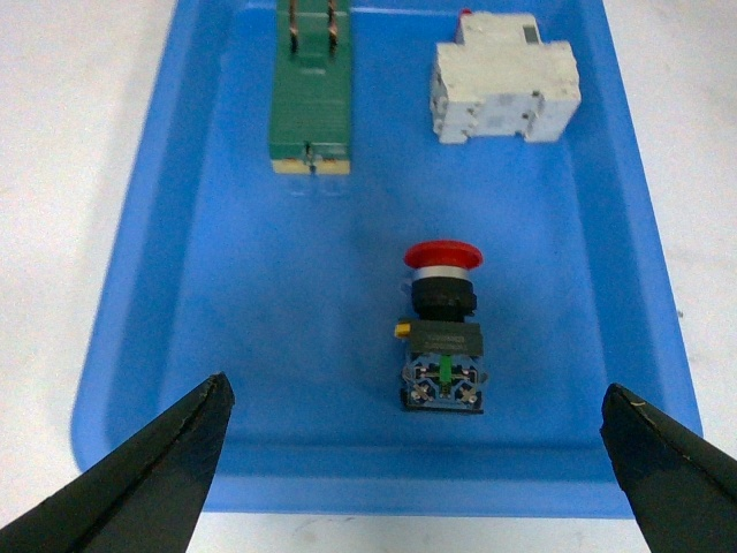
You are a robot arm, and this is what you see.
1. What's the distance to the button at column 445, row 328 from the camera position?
Estimated at 20.2 centimetres.
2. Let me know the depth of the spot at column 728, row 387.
Somewhere near 22.9 centimetres.
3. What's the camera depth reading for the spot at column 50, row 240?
Estimated at 24.9 centimetres.
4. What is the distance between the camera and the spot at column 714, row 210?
The depth is 26.7 centimetres.
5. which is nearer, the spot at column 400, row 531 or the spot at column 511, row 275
The closer one is the spot at column 400, row 531.
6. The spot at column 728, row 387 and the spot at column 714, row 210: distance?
Roughly 10.5 centimetres in a straight line.
